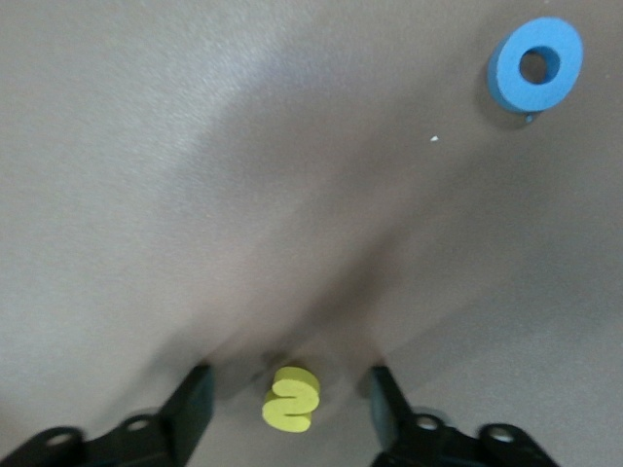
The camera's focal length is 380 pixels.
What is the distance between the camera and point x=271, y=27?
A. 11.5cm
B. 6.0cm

A

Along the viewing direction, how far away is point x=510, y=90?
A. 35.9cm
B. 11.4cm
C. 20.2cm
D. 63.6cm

B

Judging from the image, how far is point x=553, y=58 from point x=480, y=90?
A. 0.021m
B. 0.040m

A

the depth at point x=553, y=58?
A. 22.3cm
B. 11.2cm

B

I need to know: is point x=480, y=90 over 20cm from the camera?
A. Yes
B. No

B

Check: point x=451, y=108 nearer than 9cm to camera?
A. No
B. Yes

A

